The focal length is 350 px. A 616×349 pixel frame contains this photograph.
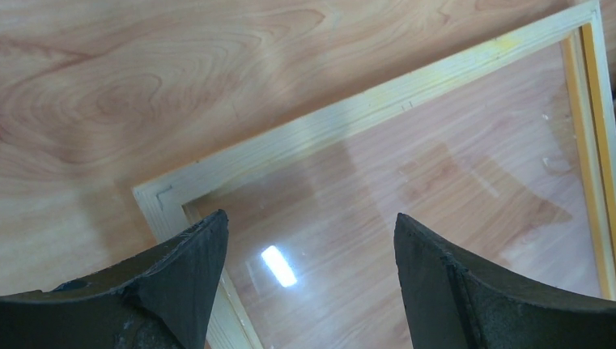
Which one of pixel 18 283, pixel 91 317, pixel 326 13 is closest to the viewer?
pixel 91 317

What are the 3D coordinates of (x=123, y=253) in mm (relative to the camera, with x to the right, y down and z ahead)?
(-79, 34, 149)

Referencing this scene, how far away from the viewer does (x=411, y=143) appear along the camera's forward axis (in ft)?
0.694

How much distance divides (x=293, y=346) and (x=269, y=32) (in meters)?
0.163

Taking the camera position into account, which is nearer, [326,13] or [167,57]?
[167,57]

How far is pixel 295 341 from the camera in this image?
18.7 cm

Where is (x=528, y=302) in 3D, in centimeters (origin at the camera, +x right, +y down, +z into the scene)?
(4.0, 2.3, 6.1)

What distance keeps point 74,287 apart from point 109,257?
83mm

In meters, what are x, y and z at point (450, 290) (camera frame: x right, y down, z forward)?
(0.037, 0.030, 0.089)

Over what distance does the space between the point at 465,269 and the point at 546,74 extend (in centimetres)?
24.6

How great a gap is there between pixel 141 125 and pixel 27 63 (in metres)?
0.044

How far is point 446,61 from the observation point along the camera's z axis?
0.194 m

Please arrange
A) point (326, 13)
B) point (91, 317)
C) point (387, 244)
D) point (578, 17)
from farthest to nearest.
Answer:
point (578, 17) > point (387, 244) > point (326, 13) > point (91, 317)

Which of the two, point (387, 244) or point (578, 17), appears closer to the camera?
point (387, 244)

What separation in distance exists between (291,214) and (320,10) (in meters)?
0.106

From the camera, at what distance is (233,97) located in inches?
6.47

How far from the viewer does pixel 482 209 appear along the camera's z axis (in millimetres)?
242

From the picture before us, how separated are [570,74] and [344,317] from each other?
10.01 inches

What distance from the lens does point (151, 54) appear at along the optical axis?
0.149 m

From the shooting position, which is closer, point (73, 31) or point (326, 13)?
point (73, 31)

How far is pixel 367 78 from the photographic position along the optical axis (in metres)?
0.195

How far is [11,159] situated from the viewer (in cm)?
13.1

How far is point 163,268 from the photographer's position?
8.7 centimetres
